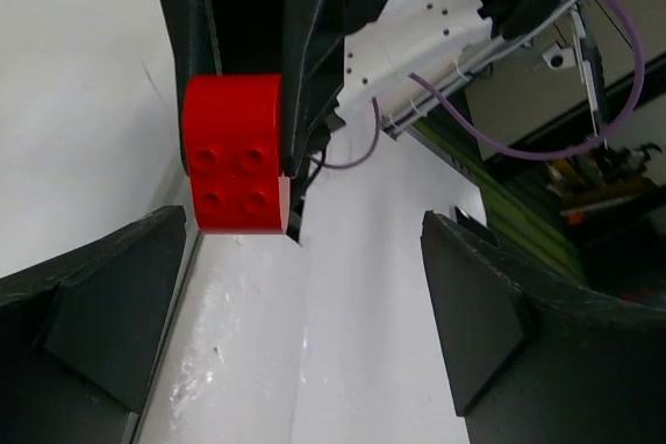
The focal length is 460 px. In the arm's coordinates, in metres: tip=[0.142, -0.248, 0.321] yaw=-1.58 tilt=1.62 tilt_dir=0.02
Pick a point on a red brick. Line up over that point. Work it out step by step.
Red brick: at (234, 171)
Where the gripper would land: (42, 417)
Error right in the picture ≈ -0.022 m, ignoring height (the point only appears right of the landing spot because of the viewpoint)
Error up in the picture ≈ 0.015 m
Picture right, in the arm's axes = (cos(yaw), sin(yaw)) = (cos(-1.58), sin(-1.58)) = (-0.009, -1.000)
Picture up, in the arm's axes = (-sin(yaw), cos(yaw)) = (1.000, -0.009)
Move = error right × picture right + error up × picture up = -0.022 × (-0.009, -1.000) + 0.015 × (1.000, -0.009) = (0.015, 0.022) m
Target = tip + move = (0.142, -0.248) + (0.015, 0.022) = (0.157, -0.226) m
Length of the move = √(0.015² + 0.022²) = 0.027 m
Lined up before moving (within 0.02 m)? 0.027 ≥ 0.02, so no
